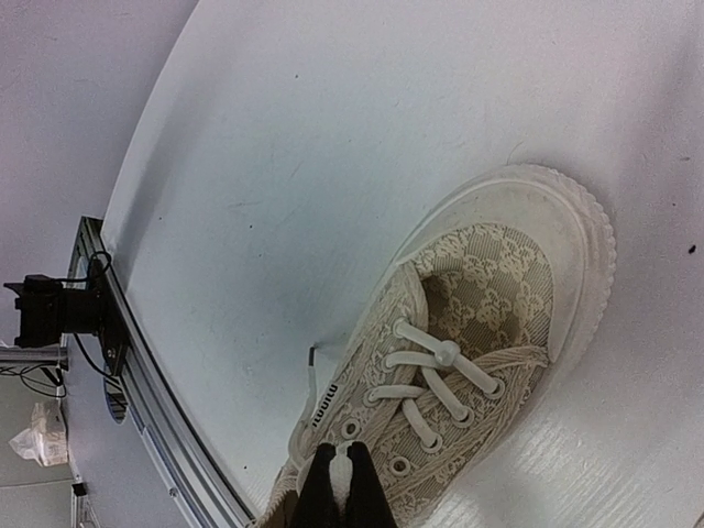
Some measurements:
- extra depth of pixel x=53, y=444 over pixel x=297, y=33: 32 cm
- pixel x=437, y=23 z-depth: 21 cm
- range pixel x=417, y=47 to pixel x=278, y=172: 14 cm
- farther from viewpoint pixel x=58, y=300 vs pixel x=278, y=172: pixel x=58, y=300
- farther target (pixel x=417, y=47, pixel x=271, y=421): pixel x=271, y=421
